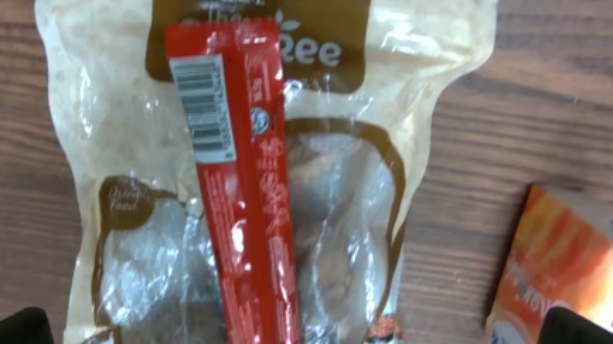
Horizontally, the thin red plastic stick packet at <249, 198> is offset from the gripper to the left.
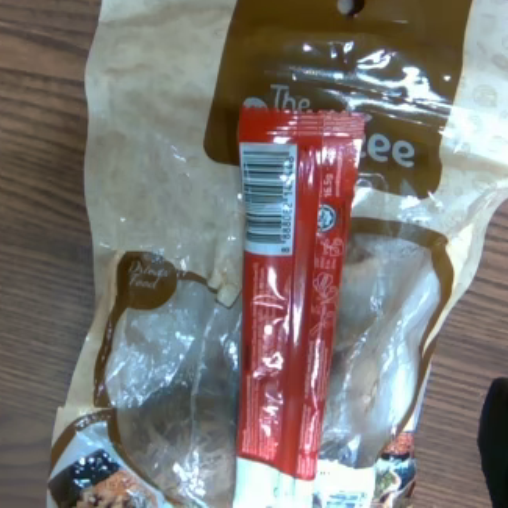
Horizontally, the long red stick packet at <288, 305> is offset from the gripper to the right.
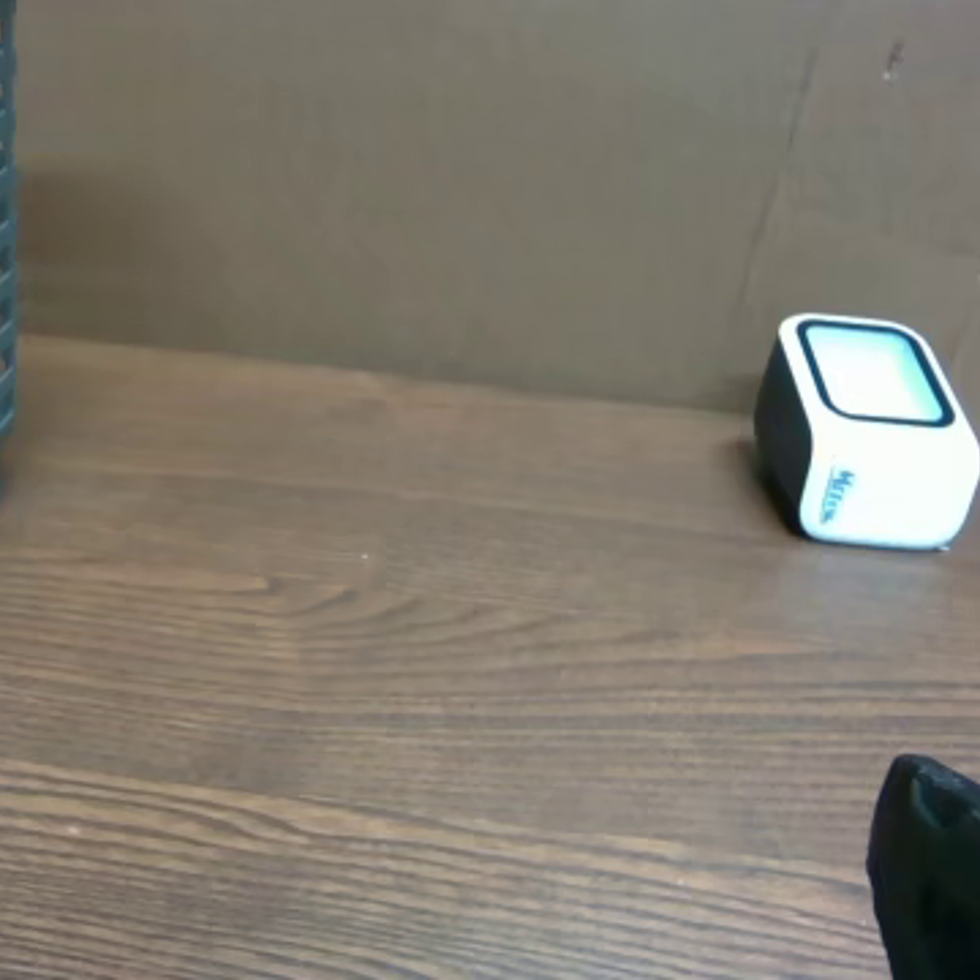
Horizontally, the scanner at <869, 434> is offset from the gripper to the right.
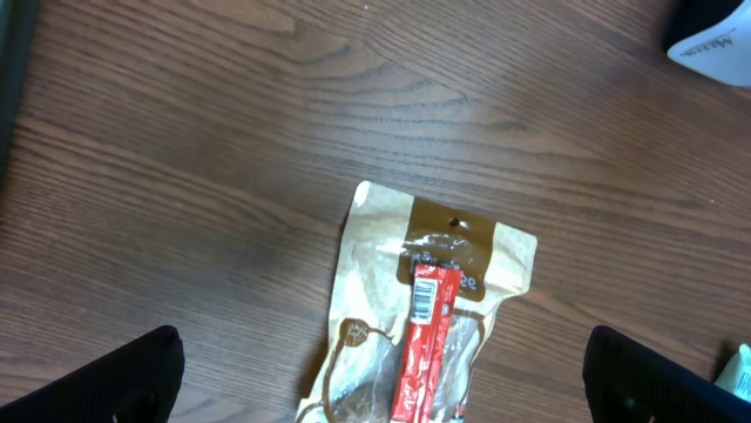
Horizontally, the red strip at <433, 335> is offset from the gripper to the right.
